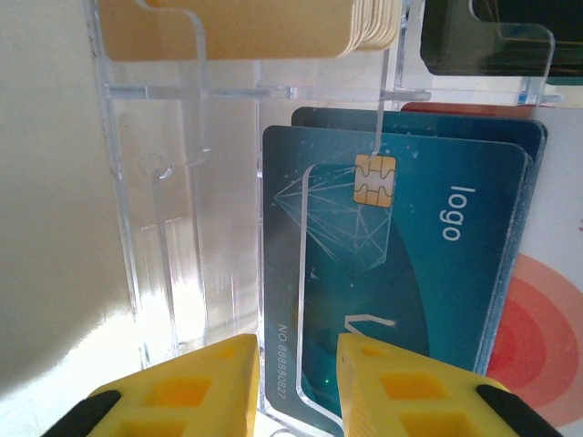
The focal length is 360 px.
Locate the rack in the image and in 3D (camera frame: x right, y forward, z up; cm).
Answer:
(183,228), at (-3.1, 10.4, -0.3)

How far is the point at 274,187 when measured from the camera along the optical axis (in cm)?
8.6

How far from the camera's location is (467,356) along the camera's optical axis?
0.080 meters

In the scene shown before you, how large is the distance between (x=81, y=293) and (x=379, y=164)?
0.077 meters

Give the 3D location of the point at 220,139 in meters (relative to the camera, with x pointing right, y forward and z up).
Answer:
(-0.021, 0.105, 0.023)

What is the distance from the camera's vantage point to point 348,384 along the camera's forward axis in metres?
0.078

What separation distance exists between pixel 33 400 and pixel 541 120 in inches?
5.09

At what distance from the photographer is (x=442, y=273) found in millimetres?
76

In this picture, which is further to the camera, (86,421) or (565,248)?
(565,248)

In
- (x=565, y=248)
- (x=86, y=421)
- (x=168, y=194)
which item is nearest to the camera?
(x=86, y=421)

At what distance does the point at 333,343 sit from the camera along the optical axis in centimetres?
9.4

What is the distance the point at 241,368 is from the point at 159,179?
5.2 centimetres

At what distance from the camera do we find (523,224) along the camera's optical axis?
0.245 feet

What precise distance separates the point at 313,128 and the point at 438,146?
0.026m

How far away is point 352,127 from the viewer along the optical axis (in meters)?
0.075

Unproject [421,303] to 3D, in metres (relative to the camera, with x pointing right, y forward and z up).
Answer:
(0.029, 0.080, -0.019)

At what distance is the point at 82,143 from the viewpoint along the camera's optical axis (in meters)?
0.079

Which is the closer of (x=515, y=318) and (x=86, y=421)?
(x=86, y=421)
